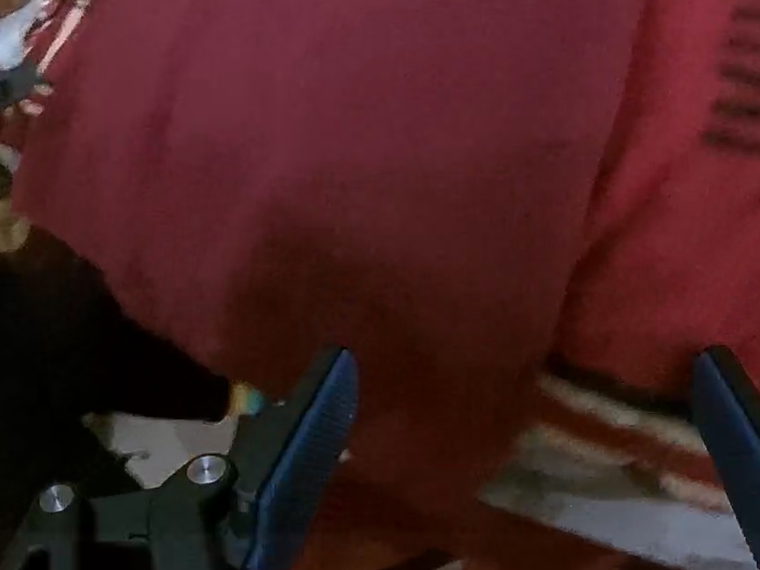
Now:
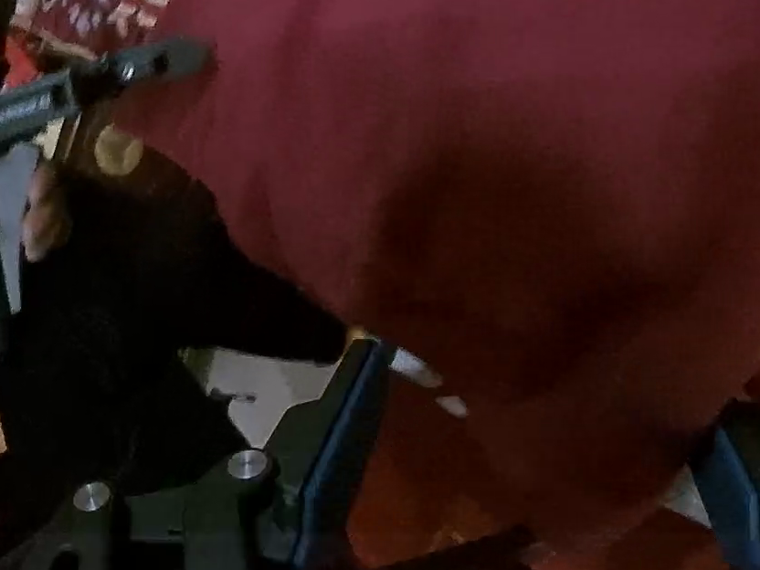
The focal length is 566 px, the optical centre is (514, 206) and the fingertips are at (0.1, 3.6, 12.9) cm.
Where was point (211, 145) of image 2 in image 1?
[91, 225]
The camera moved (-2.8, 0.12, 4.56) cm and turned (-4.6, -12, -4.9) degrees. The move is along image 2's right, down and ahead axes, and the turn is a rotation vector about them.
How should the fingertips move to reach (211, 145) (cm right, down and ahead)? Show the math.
In image 1: (91, 225)
Lens distortion: too large to triangulate
Depth ≈ 20.5 cm
Right of the camera ≈ -12.3 cm
Down from the camera ≈ -2.5 cm
From the fingertips = (right, down, depth) − fingertips = (-12.3, -2.5, 20.5) − (0.1, 3.6, 12.9) = (-12.4, -6.1, 7.6) cm
If I closed now, would that point be between the fingertips? no
